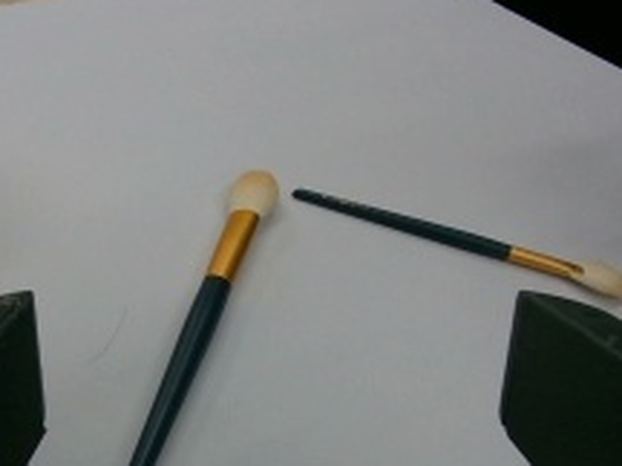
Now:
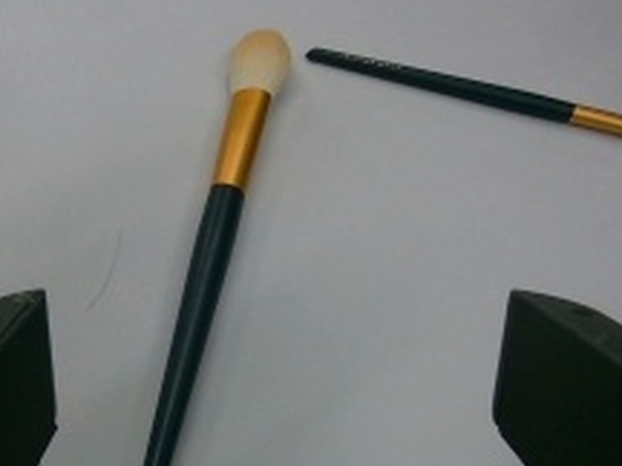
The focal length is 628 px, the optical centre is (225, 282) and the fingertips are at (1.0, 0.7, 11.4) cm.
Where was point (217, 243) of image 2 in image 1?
[205, 318]
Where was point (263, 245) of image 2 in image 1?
[242, 328]
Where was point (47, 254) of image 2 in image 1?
[62, 318]
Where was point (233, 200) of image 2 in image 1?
[221, 288]
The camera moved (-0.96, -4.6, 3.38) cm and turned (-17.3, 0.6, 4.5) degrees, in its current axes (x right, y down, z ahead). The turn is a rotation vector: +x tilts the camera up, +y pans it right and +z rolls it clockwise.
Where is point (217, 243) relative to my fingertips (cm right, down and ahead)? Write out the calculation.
Same point in image 1: (205, 318)
Lens distortion: small
Corrected for the turn = (205, 318) rotated by (17.3, -0.6, -4.5) degrees = (193, 127)
Disparity in y = 127 - 243 = -116 px
Pixels from centre = 127 - 282 = -155 px
Depth = (focal length * move down - pixels from centre * move ahead) / disparity = (628 * (-4.6) - (-155) * 3.38) / (-116) = (-2888.8 - (-523.9)) / (-116) = -2364.9 / (-116) = 20.4 cm
Right of the camera = (x - centre x) * depth / focal length = (217 - 225) * 20.4 / 628 = -0.3 cm
Down from the camera = (y - centre y) * depth / focal length = (243 - 282) * 20.4 / 628 = -1.3 cm
Offset = (right, down, depth) - fingertips = (-0.3, -1.3, 20.4) - (1.0, 0.7, 11.4) = (-1.3, -2.0, 9.0) cm
Between the fingers? no
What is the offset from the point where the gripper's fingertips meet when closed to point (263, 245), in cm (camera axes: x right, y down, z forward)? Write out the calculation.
Same point in image 1: (242, 328)
Lens distortion: small
Corrected for the turn = (242, 328) rotated by (17.3, -0.6, -4.5) degrees = (232, 135)
Disparity in y = 135 - 245 = -110 px
Pixels from centre = 135 - 282 = -147 px
Depth = (focal length * move down - pixels from centre * move ahead) / disparity = (628 * (-4.6) - (-147) * 3.38) / (-110) = (-2888.8 - (-496.86)) / (-110) = -2391.94 / (-110) = 21.7 cm
Right of the camera = (x - centre x) * depth / focal length = (263 - 225) * 21.7 / 628 = 1.3 cm
Down from the camera = (y - centre y) * depth / focal length = (245 - 282) * 21.7 / 628 = -1.3 cm
Offset = (right, down, depth) - fingertips = (1.3, -1.3, 21.7) - (1.0, 0.7, 11.4) = (0.3, -2.0, 10.3) cm
Between the fingers? no
